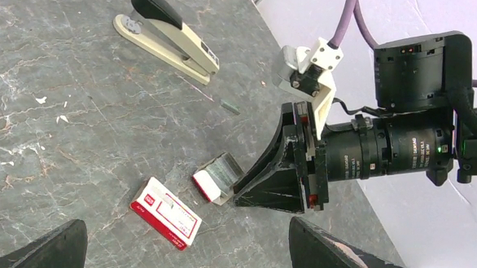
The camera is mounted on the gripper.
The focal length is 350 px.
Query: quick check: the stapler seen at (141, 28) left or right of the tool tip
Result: Left!
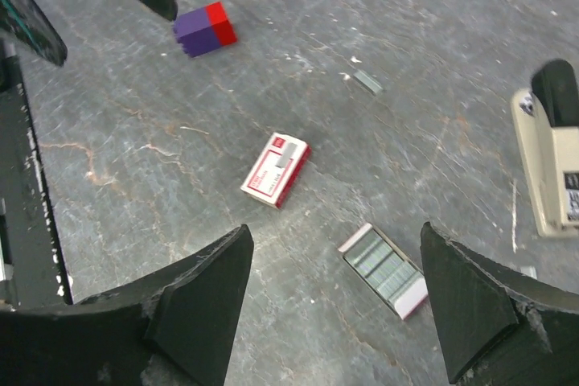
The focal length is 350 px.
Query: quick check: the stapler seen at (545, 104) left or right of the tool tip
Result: Right!
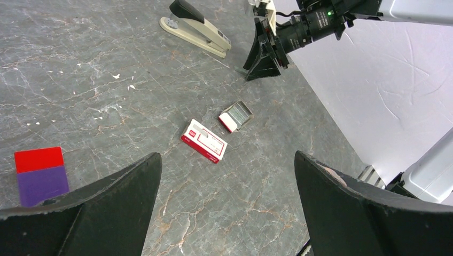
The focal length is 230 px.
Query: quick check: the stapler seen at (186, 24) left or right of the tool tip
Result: Left!
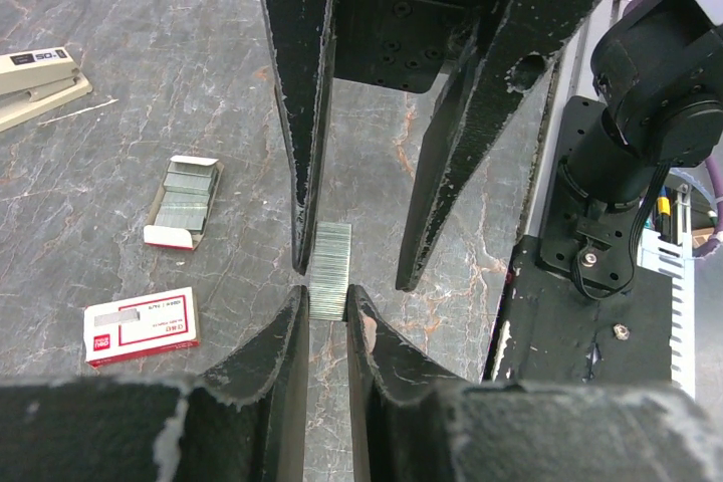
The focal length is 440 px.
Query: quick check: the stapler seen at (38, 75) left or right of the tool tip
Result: Left!
